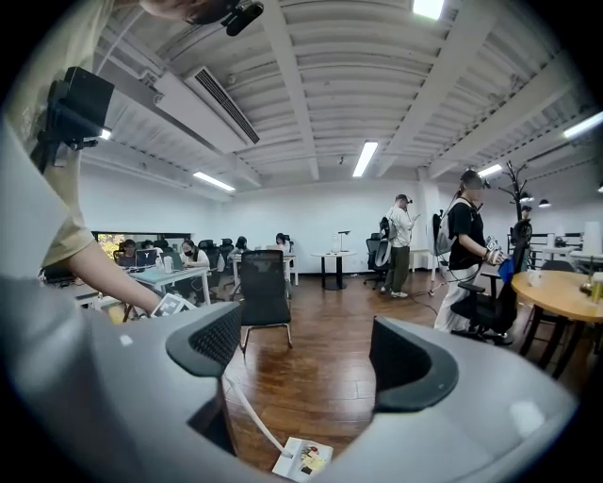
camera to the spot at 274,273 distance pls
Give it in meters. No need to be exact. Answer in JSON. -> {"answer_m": 1.5}
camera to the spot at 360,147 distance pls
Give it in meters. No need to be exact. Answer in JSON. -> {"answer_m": 2.6}
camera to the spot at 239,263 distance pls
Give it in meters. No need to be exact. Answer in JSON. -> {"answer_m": 2.8}
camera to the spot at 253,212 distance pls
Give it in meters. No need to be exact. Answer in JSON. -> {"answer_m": 3.9}
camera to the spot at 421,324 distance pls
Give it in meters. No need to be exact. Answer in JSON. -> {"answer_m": 1.2}
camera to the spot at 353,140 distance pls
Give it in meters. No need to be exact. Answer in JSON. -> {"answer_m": 2.3}
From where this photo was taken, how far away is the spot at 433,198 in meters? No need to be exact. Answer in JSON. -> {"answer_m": 2.9}
